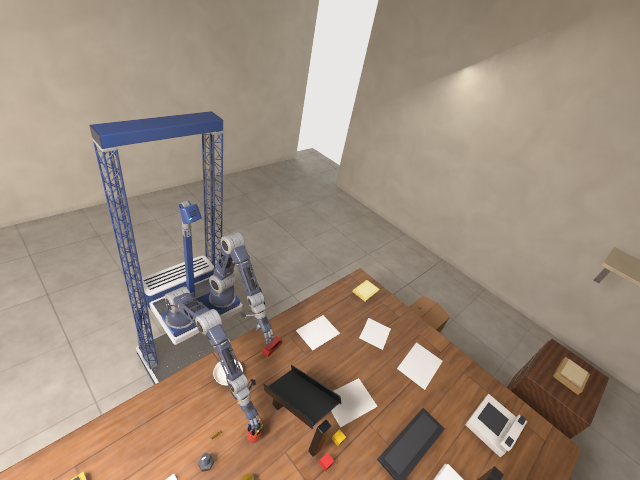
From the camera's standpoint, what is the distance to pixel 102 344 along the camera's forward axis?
2.82m

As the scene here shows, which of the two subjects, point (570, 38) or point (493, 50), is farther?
point (493, 50)

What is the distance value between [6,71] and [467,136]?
14.104 feet

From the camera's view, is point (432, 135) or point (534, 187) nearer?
point (534, 187)

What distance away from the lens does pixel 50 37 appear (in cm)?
303.7

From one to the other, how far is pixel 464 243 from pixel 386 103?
6.415 feet

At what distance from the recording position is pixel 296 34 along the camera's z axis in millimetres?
4653

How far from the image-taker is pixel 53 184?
3.69 metres

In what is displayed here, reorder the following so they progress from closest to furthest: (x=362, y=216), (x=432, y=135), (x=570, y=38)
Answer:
(x=570, y=38) → (x=432, y=135) → (x=362, y=216)

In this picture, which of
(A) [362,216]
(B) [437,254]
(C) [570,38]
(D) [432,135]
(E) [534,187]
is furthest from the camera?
(A) [362,216]

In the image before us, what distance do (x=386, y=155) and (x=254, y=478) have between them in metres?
3.89

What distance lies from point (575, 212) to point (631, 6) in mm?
1618

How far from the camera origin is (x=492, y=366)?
10.955 ft

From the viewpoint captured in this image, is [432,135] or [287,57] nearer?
[432,135]

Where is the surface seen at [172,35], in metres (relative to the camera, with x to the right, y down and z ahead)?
(-1.529, -2.120, 3.666)

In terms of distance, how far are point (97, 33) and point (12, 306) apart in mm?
2517

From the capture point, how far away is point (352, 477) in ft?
5.63

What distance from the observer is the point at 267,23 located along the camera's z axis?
4295 millimetres

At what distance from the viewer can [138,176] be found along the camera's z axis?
14.026 feet

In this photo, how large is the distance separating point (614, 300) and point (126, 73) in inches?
205.27

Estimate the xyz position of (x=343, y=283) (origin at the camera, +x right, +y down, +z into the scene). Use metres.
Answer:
(0.182, 0.337, 2.743)

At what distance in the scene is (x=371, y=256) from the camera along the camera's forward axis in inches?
169.01

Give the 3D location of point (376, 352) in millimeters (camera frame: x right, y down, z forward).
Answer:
(368, 733, 2303)
